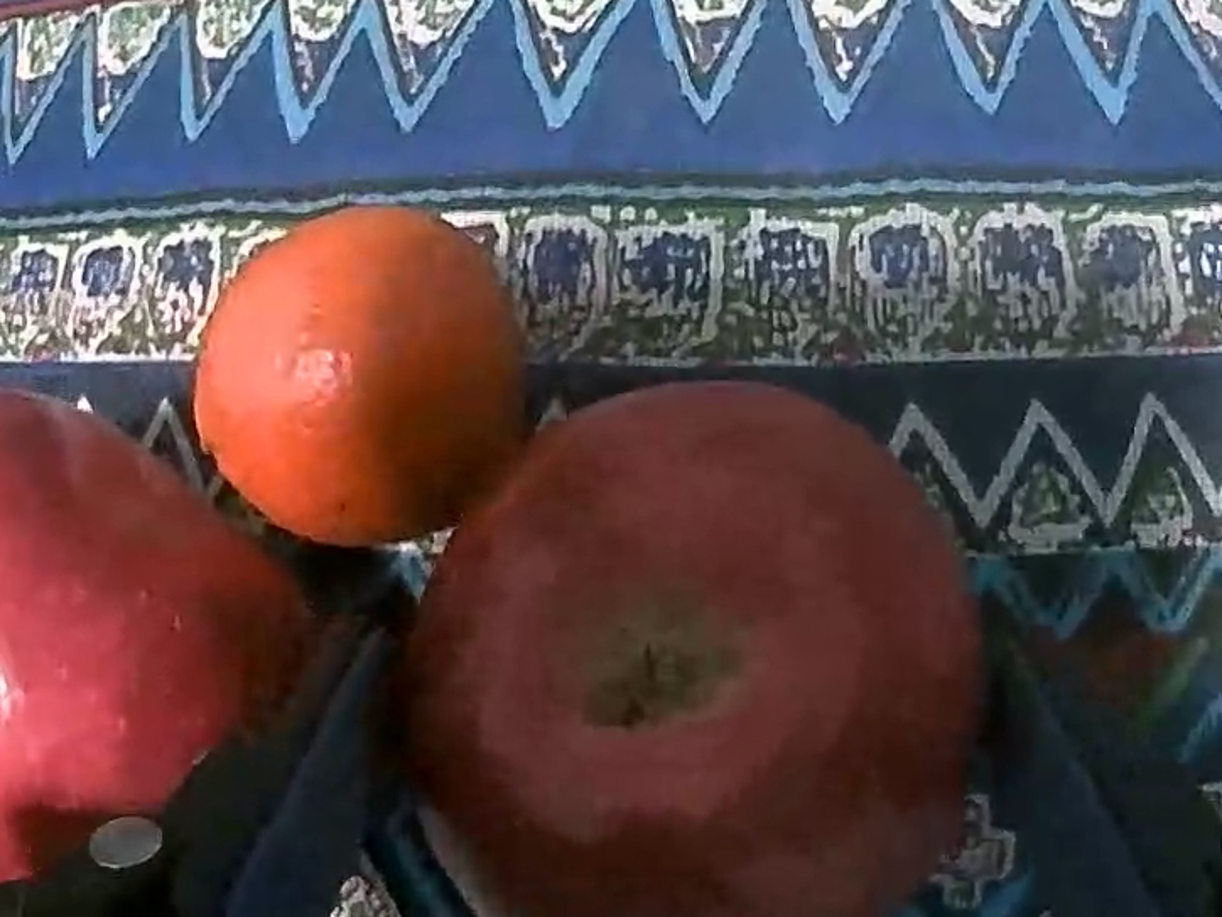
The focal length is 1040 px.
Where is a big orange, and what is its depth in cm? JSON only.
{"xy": [360, 363], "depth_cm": 11.9}
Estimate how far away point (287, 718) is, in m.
0.092
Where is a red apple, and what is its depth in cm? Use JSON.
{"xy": [697, 654], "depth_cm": 9.3}
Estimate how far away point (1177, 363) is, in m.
0.146
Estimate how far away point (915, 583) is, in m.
0.098
